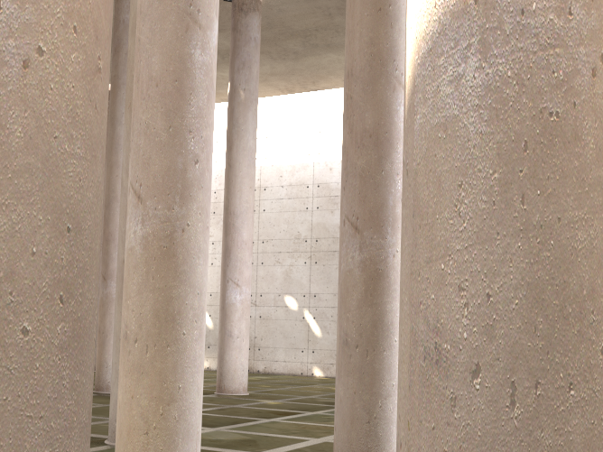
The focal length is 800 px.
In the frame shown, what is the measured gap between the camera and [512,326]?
8.63 feet

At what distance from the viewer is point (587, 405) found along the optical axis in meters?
2.63

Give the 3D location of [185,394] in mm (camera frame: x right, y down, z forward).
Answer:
(-1058, 1539, 7203)

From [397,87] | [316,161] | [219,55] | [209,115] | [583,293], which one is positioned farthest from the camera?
[316,161]

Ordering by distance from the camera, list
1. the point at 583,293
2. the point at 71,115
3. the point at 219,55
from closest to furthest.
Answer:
the point at 583,293
the point at 71,115
the point at 219,55

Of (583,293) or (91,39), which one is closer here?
(583,293)

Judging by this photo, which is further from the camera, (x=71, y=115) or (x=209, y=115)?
(x=209, y=115)

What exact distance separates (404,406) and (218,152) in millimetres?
30667

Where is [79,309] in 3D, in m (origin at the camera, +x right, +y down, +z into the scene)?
(-0.83, 0.31, 2.95)

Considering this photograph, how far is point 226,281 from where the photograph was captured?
20.2 metres

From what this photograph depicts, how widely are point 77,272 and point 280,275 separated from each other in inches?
1109

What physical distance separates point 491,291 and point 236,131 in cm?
1835

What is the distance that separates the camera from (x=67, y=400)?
287 cm

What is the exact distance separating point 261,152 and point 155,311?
2528 cm

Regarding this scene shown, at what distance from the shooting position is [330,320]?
29.9 meters

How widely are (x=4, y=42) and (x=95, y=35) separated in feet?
1.25

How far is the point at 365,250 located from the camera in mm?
8991

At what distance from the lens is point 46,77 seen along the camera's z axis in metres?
2.89

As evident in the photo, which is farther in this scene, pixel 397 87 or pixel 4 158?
pixel 397 87

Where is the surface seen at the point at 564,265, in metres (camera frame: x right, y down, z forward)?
(0.87, 0.13, 2.66)

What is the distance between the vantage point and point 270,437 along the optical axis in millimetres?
11863

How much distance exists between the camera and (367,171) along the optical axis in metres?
9.11

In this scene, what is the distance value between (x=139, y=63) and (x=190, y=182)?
4.16 ft
